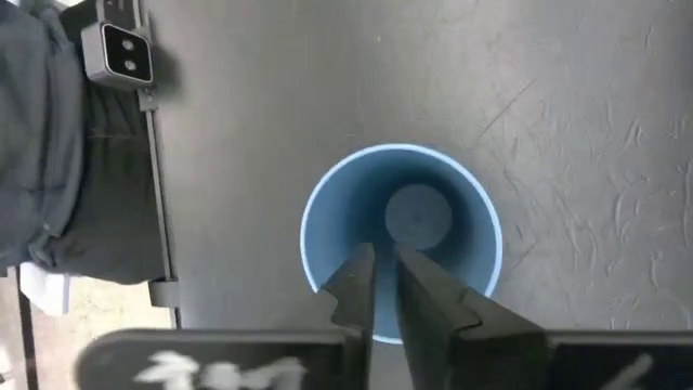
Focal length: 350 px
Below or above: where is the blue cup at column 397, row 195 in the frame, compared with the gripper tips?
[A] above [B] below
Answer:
A
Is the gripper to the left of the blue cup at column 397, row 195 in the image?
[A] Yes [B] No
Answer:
A
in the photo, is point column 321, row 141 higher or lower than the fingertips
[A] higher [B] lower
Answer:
A
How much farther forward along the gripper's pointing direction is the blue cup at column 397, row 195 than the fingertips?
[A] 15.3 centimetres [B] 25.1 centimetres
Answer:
A
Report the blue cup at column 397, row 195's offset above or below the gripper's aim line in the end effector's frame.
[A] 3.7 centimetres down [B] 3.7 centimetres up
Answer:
A
